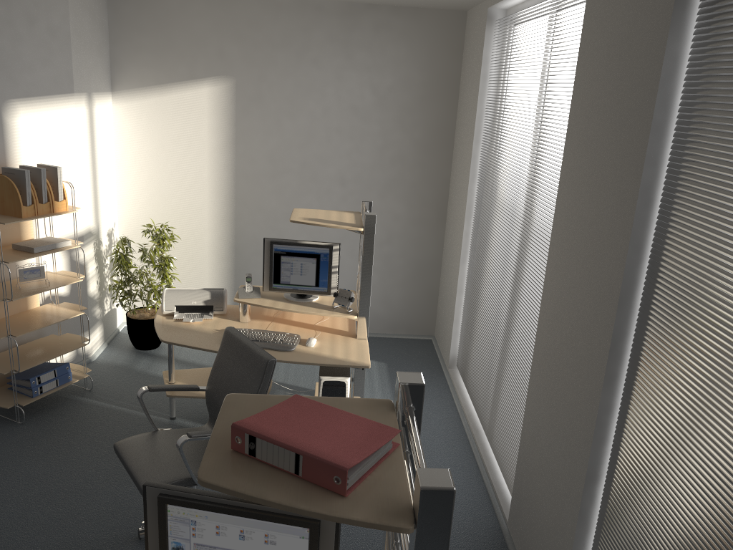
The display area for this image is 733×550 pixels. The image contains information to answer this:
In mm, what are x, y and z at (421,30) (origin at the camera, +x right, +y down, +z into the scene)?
(473, -2083, 5410)

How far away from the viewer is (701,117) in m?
1.97

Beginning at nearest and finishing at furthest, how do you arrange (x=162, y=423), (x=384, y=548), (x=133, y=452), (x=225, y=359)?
(x=384, y=548), (x=133, y=452), (x=225, y=359), (x=162, y=423)

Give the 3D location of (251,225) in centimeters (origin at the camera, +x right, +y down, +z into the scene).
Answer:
(-106, -46, 583)

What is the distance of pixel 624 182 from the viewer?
2.32 meters

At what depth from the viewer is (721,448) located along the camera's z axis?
1.79 m

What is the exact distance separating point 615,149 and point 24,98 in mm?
3866

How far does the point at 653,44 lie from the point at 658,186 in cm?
48

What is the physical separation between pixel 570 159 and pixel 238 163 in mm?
3511

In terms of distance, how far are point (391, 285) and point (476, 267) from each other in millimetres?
1331

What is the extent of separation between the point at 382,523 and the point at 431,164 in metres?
4.72

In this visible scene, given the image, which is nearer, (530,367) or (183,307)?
(530,367)

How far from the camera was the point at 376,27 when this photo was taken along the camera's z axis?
17.7 ft

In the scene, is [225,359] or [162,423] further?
[162,423]

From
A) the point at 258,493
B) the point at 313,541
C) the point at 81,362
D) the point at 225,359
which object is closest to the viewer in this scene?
the point at 258,493

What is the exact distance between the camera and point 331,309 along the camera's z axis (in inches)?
167

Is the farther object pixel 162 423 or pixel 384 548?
pixel 162 423

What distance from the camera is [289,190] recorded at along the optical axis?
576 centimetres

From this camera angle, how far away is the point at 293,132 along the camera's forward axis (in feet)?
18.4

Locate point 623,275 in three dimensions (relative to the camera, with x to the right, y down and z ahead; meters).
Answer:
(0.93, 0.00, 2.30)

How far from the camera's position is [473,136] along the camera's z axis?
4.91 m

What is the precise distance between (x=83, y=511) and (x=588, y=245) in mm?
2969

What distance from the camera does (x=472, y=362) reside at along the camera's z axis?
4.84 m
